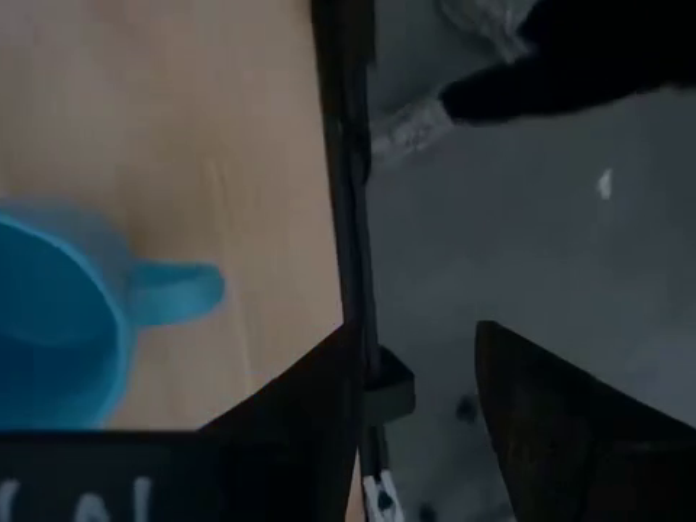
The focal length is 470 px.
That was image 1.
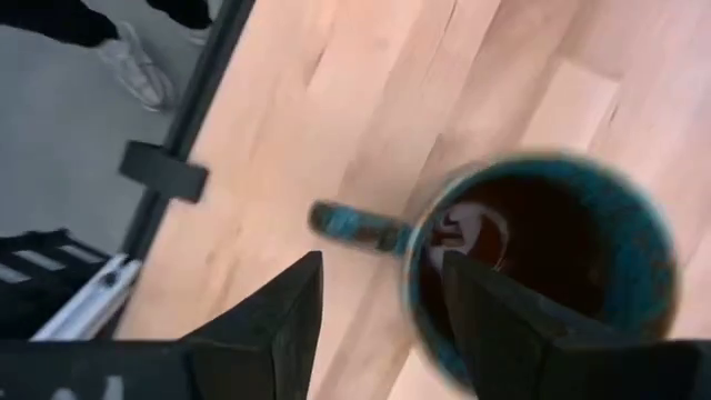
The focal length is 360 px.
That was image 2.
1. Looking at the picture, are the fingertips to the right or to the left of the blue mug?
left
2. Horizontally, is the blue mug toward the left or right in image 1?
left
